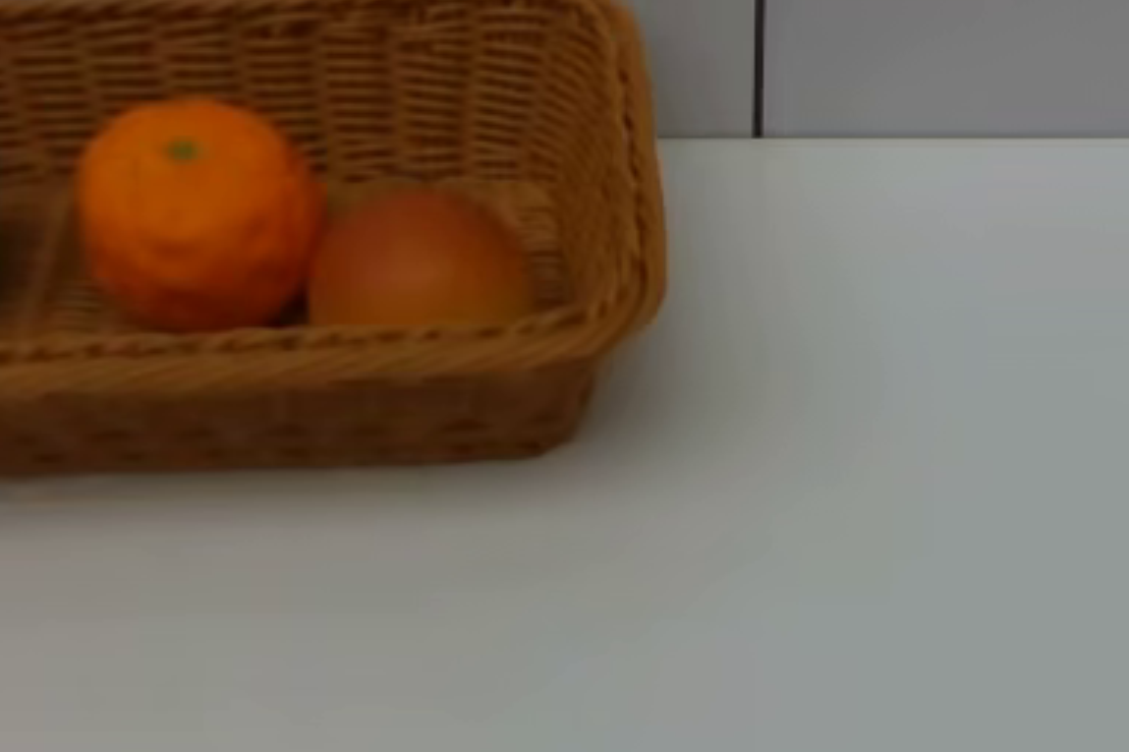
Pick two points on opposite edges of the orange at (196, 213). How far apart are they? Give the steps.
Real size ≈ 6.9 cm
Edge pixels: (82, 224), (323, 203)
Apparent size = sqrt((323 - 82)^2 + (224 - 203)^2) = 242 px
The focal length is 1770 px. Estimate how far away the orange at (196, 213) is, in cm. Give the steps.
Distance from the camera = focal length * real size / apparent size = 1770 * 6.9 / 242 = 50.5 cm
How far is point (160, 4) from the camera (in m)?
0.586
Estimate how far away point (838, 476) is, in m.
0.540
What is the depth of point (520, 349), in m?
0.477
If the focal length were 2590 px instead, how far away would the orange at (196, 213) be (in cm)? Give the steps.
Distance from the camera = focal length * real size / apparent size = 2590 * 6.9 / 242 = 73.8 cm
